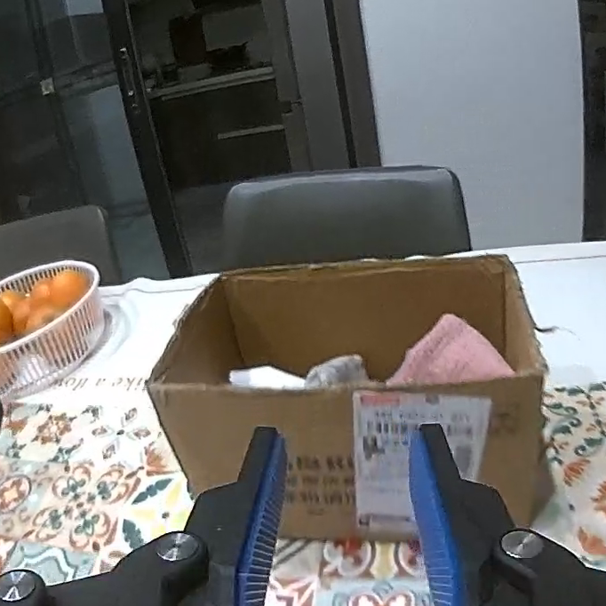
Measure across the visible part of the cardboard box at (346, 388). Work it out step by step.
Physical span ≈ 20.4 cm
Edges: (341, 263), (354, 536)
Span in the image = √((354 - 341)² + (536 - 263)²) = 273 px
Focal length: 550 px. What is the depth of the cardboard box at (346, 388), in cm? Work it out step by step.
Distance = focal length × physical span / span in the image = 550 × 20.4 / 273 = 41.1 cm
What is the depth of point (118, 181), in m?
1.787
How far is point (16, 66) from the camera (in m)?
1.582
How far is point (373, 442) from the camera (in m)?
0.310
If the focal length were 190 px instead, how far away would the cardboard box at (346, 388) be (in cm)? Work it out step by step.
Distance = focal length × physical span / span in the image = 190 × 20.4 / 273 = 14.2 cm
